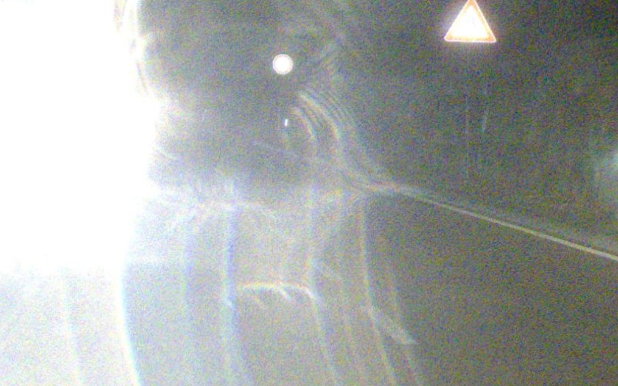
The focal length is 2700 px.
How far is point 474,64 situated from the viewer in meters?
43.7

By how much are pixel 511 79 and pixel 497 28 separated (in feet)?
2.80

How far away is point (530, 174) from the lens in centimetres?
4354

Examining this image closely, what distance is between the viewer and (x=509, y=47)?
143ft

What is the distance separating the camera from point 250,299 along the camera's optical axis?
21.3 metres

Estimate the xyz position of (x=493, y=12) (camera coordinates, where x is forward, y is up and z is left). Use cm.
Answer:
(4365, 289, -297)

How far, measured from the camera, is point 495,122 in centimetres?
4375

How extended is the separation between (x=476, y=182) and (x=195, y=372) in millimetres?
28416

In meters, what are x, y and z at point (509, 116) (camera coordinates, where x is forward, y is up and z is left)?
(43.71, 1.23, -3.25)

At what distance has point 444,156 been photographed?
43839 millimetres

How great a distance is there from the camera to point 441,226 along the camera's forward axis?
4383 cm

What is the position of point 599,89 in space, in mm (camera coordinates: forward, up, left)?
(36717, 1402, -3955)

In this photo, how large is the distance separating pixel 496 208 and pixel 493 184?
4047 millimetres

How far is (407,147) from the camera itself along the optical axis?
43948mm

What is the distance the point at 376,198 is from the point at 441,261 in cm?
147

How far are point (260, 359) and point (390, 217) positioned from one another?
2740 centimetres

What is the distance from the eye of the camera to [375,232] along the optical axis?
144 feet

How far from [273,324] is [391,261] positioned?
25.1 m
